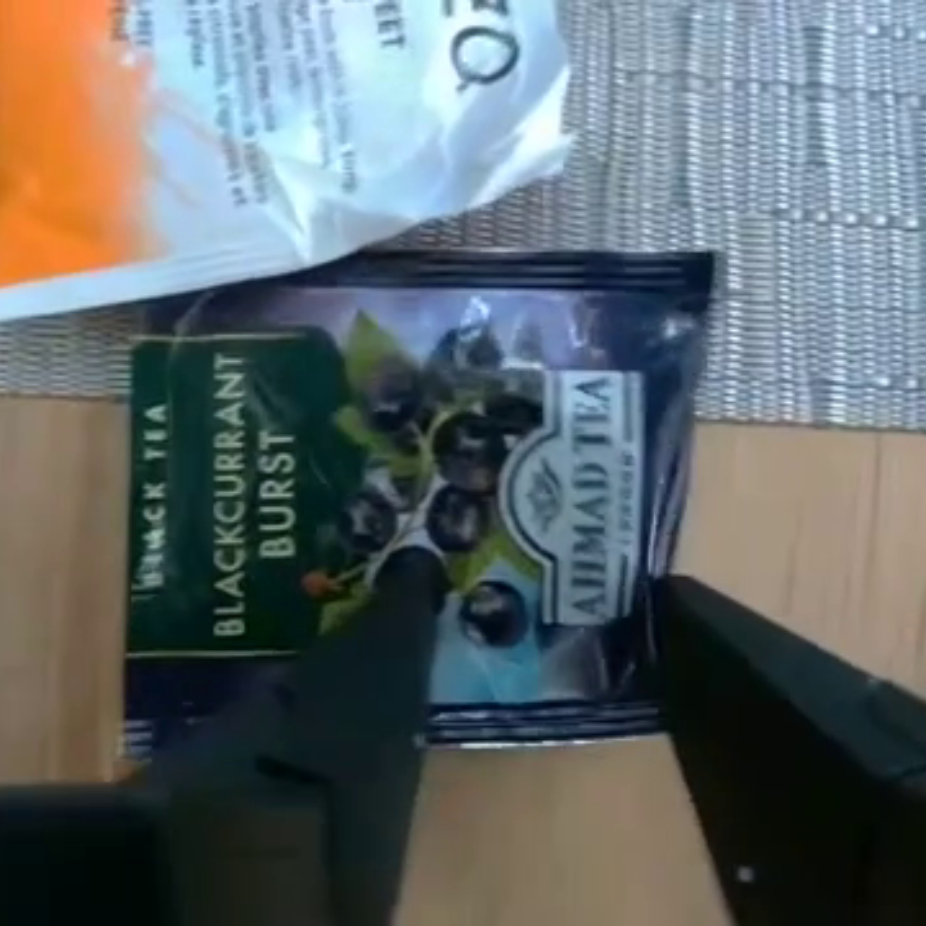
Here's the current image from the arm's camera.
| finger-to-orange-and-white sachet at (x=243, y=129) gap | 69 mm |
